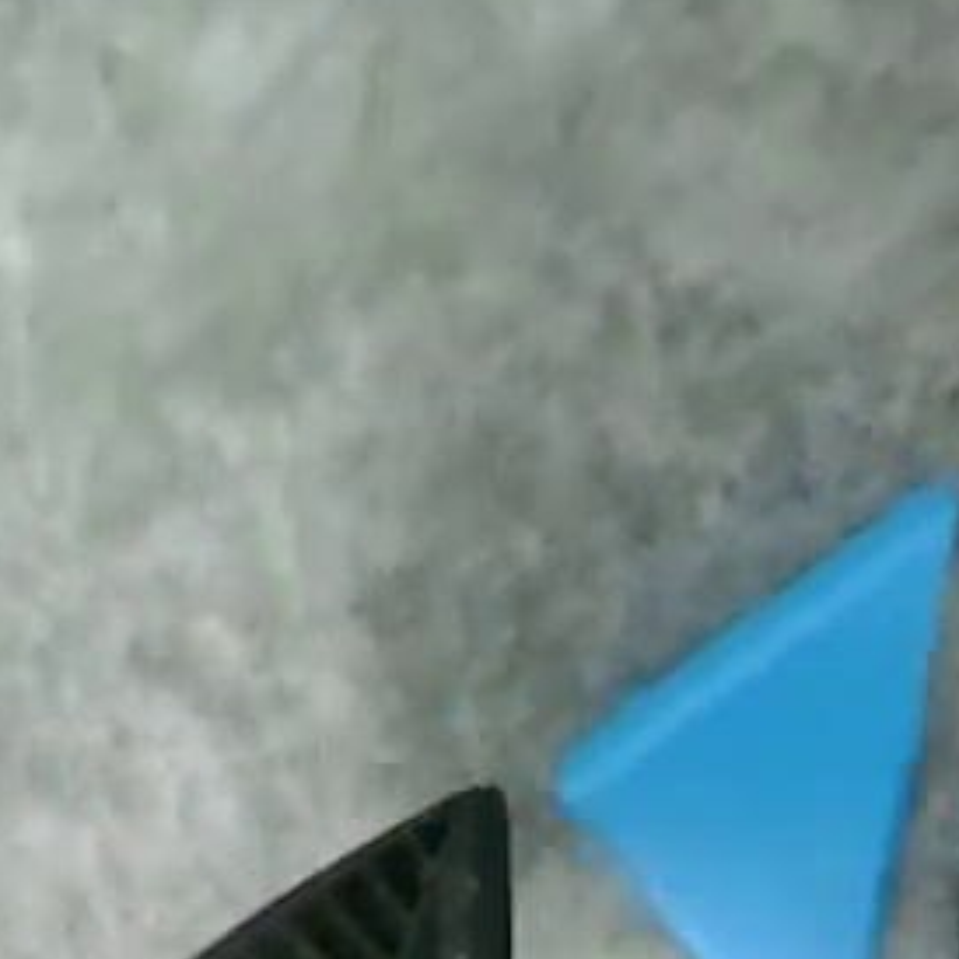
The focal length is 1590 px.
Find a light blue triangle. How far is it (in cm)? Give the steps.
Position in the image: (778, 789)
Edge pixels: (574, 743), (911, 808)
Size in the image = √((911 - 574)² + (808 - 743)²) = 343 px
True size ≈ 2.4 cm
Depth = focal length × true size / size in the image = 1590 × 2.4 / 343 = 11.1 cm
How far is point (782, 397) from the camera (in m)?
0.11
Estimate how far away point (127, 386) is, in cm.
11.0
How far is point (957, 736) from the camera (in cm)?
11.4
